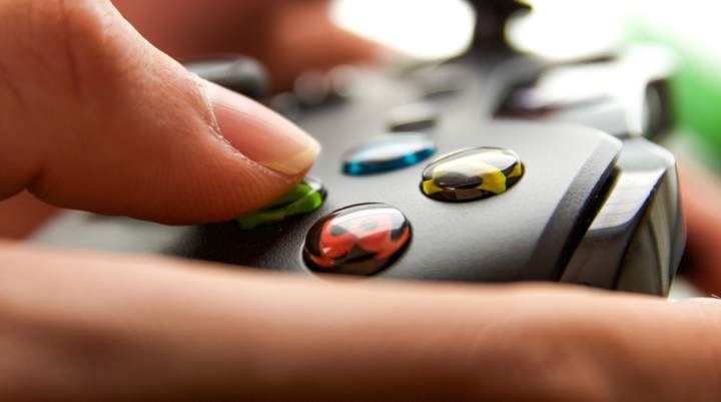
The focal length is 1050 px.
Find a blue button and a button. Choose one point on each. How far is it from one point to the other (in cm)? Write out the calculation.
Blue button: pixel (389, 153), depth ~ 12.0 cm
Button: pixel (357, 240), depth ~ 10.1 cm
Offset in the image plane ~ 1.0 cm
Depth offset = 12.0 - 10.1 = 1.9 cm
Distance = sqrt(offset in the image plane**2 + depth offset**2) = sqrt(1.0**2 + 1.9**2) = 2.1 cm
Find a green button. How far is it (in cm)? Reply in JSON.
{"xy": [287, 205], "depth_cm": 11.4}
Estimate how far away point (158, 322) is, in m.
0.083
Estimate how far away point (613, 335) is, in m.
0.087
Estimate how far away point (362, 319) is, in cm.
8.3
